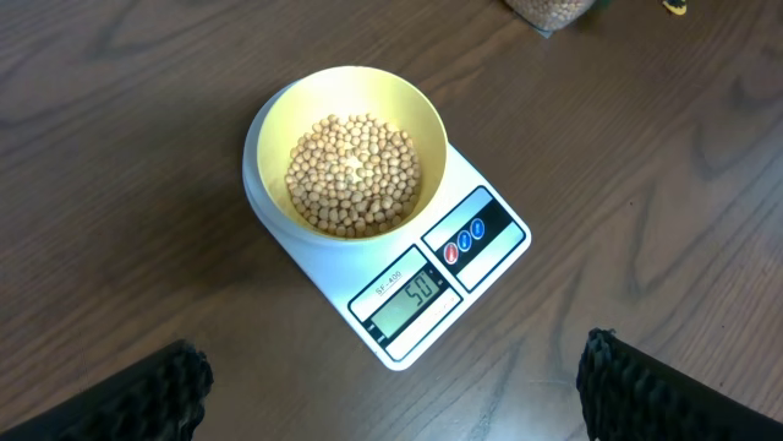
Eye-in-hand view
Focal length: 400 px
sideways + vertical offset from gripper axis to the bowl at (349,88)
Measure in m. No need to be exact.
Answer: Left: 0.03 meters and up: 0.03 meters.
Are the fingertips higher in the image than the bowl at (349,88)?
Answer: No.
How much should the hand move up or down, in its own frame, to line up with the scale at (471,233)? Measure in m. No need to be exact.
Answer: Down: 0.07 meters.
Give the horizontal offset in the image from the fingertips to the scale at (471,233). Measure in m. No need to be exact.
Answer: Right: 0.06 meters.
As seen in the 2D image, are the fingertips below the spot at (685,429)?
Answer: No.
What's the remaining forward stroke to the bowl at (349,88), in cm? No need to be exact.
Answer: 22 centimeters.
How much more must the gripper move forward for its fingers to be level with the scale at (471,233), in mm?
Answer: 201 millimeters.
